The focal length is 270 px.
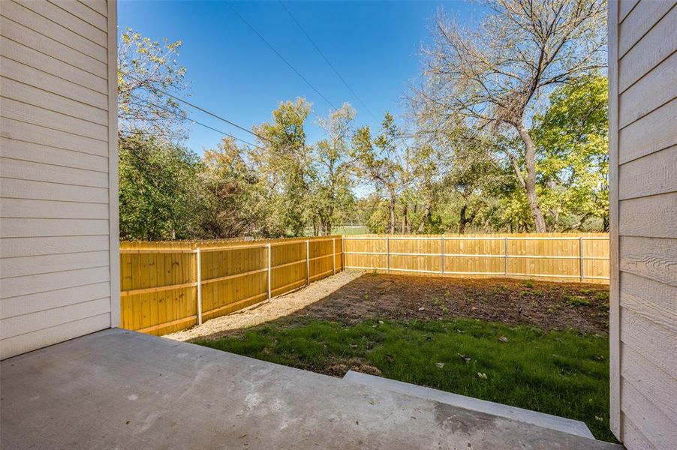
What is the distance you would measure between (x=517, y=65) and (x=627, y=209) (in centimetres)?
1004

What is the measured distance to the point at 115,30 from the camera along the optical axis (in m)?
2.13

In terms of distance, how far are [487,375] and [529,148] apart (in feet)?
31.7

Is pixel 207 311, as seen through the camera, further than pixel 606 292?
No

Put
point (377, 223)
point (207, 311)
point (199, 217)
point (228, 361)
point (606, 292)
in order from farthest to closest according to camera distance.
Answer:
point (377, 223), point (199, 217), point (606, 292), point (207, 311), point (228, 361)

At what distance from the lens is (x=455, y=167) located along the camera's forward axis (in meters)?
10.6

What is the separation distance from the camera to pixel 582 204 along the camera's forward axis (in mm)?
9531

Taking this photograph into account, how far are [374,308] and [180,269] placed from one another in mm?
3372

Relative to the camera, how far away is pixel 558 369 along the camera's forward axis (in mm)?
2699

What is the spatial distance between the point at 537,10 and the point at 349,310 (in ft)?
31.3

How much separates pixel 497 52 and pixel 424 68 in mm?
2128

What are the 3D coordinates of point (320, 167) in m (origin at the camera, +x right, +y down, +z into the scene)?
(-0.86, -2.81, 13.26)

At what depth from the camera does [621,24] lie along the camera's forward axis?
1070 mm

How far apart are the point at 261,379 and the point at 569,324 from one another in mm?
4938

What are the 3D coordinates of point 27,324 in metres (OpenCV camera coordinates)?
(-1.89, 0.60, 1.64)

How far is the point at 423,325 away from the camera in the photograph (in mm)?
4121

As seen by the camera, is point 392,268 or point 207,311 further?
point 392,268

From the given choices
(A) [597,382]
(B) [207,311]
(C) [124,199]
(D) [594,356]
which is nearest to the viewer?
(A) [597,382]

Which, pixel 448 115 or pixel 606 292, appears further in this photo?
pixel 448 115

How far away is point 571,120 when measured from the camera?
33.0 ft

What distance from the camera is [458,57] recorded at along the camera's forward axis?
8.48 m

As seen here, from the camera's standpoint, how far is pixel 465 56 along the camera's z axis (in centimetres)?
841

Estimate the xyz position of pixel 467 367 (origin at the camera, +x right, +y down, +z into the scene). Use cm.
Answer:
(129, 143, 272)
